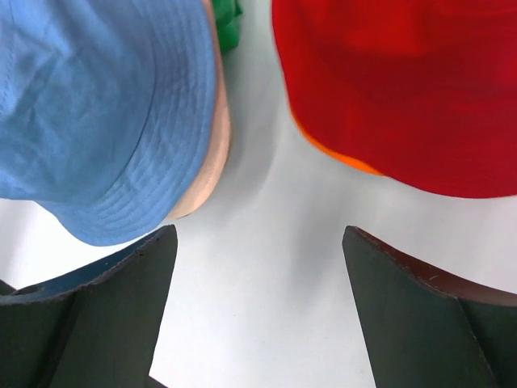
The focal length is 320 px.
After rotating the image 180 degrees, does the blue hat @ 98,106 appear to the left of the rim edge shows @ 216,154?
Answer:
no
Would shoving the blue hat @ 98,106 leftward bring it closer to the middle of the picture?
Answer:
no
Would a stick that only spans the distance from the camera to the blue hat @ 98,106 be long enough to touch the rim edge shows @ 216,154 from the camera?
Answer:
no
